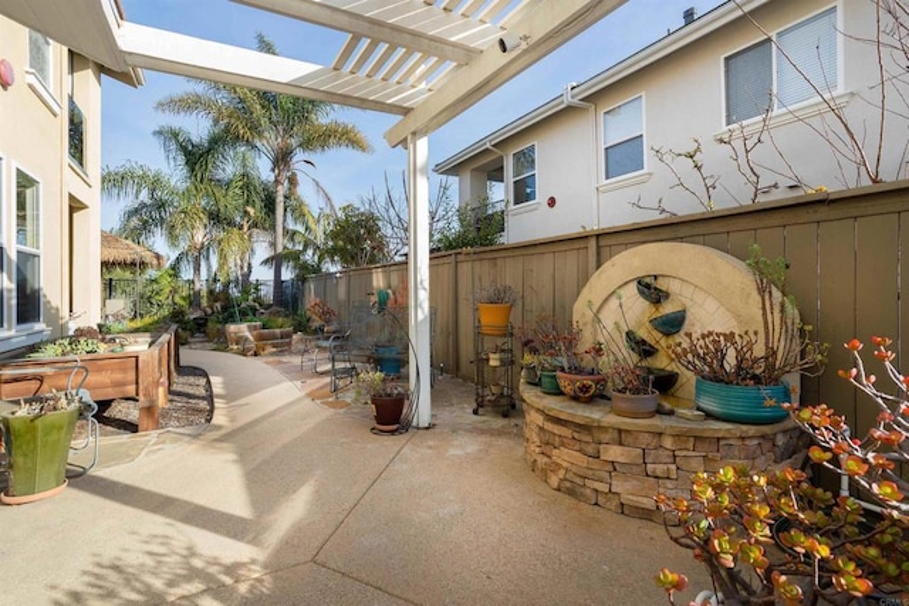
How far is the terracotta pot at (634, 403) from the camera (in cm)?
269.3
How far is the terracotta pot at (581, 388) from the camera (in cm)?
308.8
